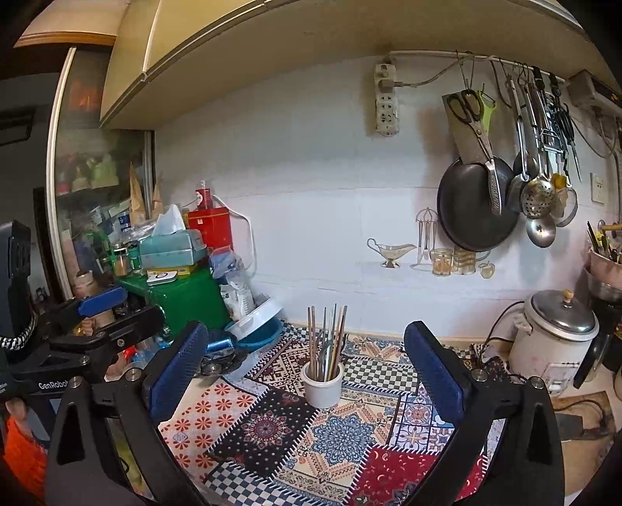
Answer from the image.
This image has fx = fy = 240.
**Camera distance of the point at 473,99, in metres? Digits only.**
0.342

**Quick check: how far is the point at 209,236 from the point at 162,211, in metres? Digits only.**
0.282

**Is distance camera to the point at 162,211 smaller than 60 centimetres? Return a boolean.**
false

